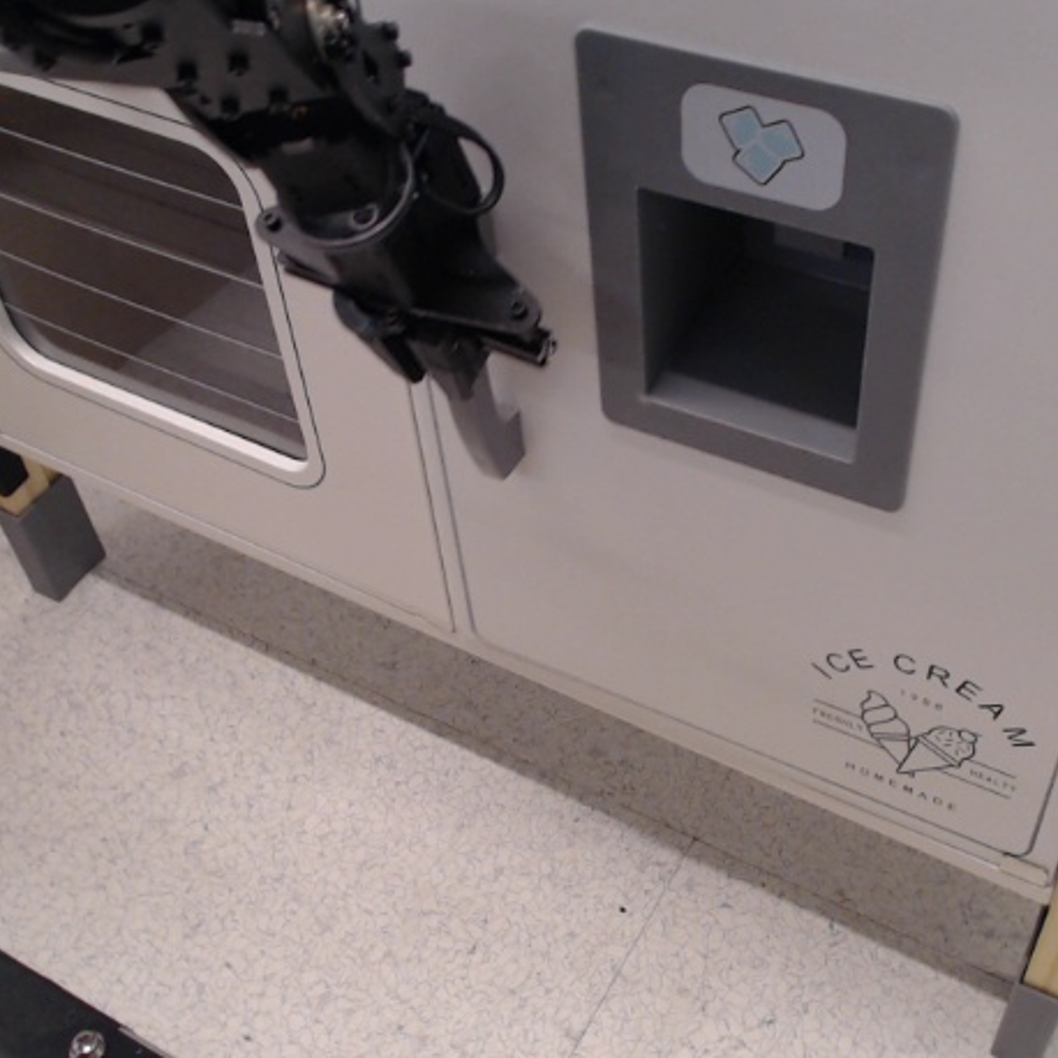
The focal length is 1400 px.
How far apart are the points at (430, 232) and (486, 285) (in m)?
0.027
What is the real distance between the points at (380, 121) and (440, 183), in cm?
5.4
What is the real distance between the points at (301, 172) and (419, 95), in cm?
4.3
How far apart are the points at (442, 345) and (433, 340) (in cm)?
4.9
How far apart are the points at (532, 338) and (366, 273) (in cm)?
5.2
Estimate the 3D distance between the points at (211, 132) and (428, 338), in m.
0.147
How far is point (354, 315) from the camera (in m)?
0.450
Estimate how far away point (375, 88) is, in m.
0.342
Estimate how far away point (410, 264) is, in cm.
40.4
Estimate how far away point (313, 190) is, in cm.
37.1
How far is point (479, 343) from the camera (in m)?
0.438
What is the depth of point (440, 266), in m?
0.420
